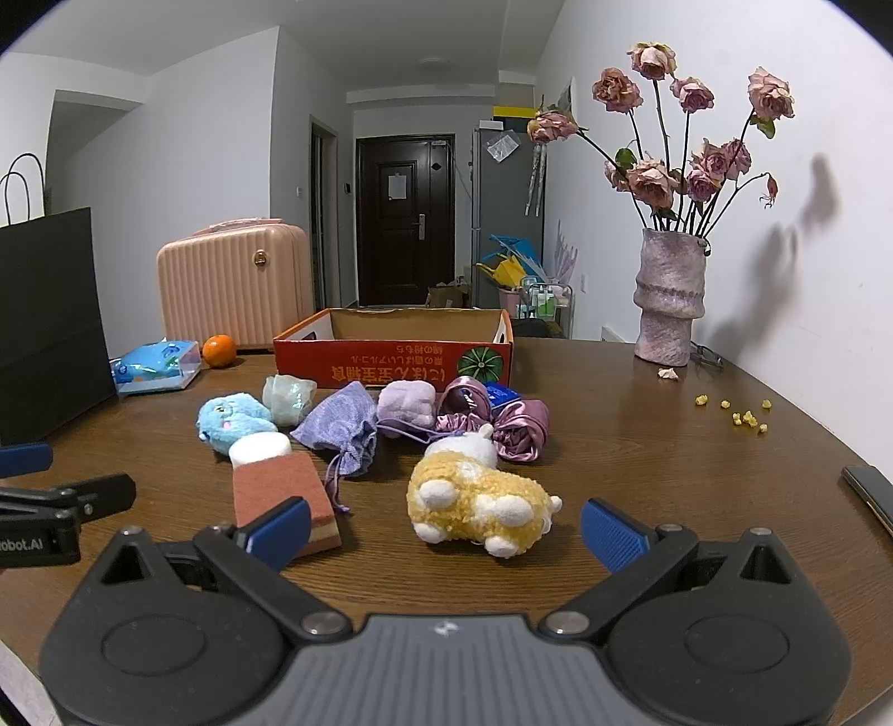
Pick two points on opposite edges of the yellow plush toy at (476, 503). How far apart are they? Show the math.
Physical span ≈ 9.9 cm
Edge pixels: (426, 450), (522, 552)
Span in the image = √((522 - 426)² + (552 - 450)²) = 140 px
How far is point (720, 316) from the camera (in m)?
0.762
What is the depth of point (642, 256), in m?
0.648
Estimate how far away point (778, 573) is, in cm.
6.1
